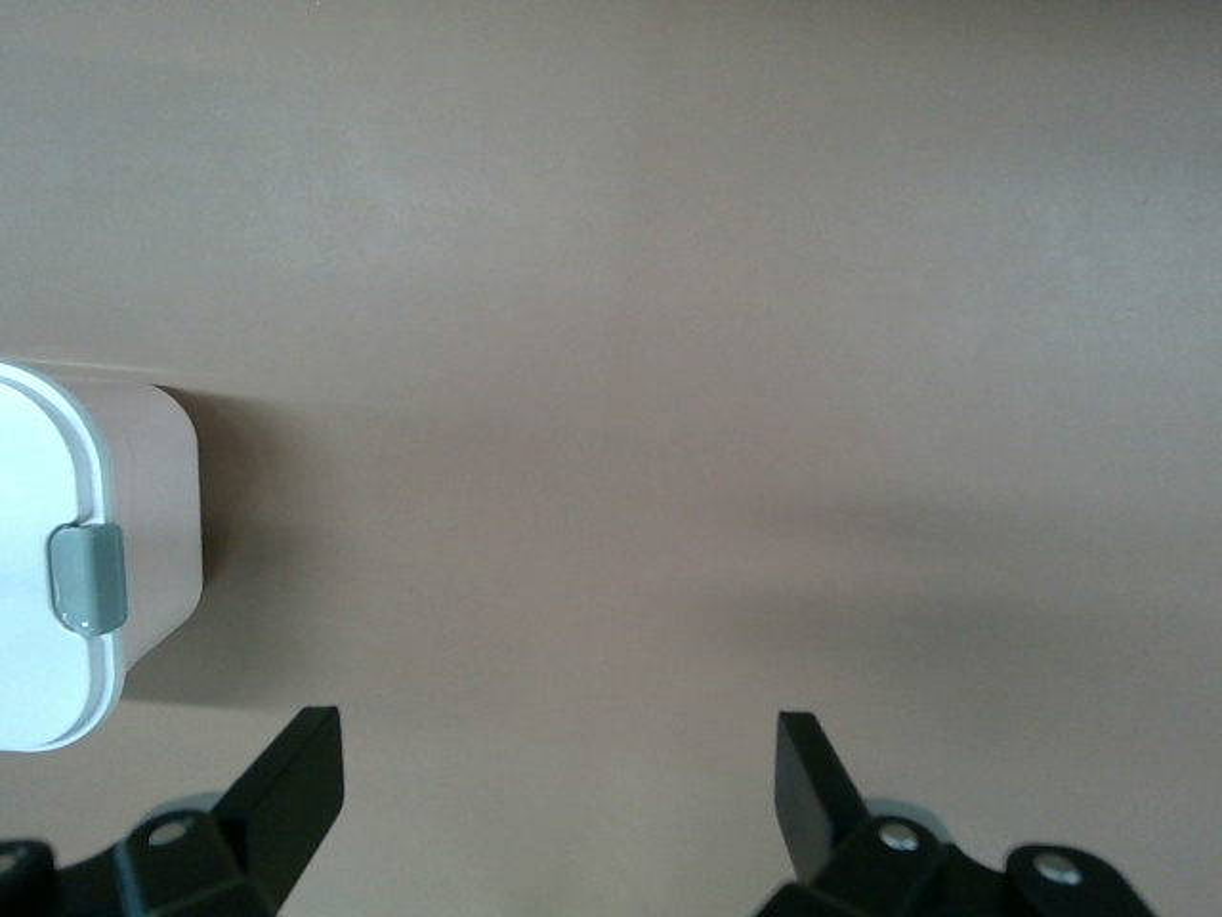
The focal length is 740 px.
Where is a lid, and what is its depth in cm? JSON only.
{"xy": [62, 539], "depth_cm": 39.3}
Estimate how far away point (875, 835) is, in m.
0.105
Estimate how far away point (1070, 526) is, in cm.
54.5
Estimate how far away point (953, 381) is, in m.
0.530
